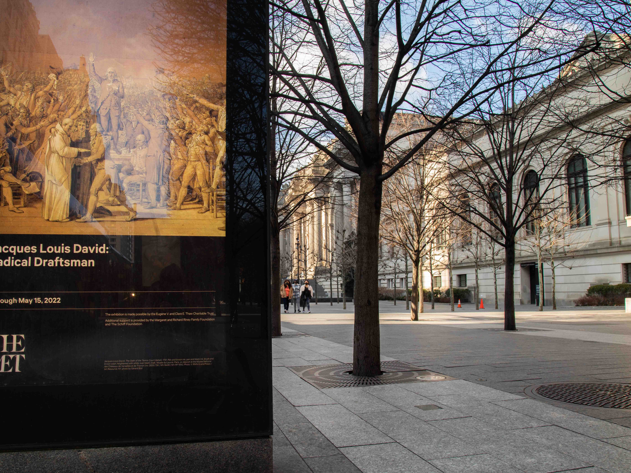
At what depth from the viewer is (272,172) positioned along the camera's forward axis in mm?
13277

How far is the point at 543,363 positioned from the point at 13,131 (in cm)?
874

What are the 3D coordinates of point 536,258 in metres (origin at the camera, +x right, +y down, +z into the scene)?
(17.88, 1.78, 39.90)

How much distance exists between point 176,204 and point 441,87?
24.6ft

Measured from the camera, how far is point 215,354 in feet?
10.9

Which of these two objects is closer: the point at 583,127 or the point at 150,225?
the point at 150,225

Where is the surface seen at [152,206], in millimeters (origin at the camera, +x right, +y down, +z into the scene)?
(-1124, -208, 3323)

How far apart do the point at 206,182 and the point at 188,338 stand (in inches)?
42.9

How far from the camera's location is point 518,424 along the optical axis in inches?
195

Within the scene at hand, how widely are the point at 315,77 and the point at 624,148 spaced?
27.7 m

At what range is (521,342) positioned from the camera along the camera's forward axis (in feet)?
39.2

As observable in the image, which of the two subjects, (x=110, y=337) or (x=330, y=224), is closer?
(x=110, y=337)

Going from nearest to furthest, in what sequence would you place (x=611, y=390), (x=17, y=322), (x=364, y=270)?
(x=17, y=322), (x=611, y=390), (x=364, y=270)

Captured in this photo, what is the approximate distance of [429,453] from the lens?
414cm

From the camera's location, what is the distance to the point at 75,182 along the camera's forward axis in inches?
127

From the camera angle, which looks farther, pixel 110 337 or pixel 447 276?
pixel 447 276

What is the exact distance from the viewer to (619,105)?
28.0m

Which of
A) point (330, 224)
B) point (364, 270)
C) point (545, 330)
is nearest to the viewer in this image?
point (364, 270)

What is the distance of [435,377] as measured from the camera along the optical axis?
7552 mm

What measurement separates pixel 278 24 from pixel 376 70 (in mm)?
4096

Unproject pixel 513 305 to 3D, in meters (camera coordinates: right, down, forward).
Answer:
(6.11, 2.13, 15.27)

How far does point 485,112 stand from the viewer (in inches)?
373

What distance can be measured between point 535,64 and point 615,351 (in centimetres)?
612
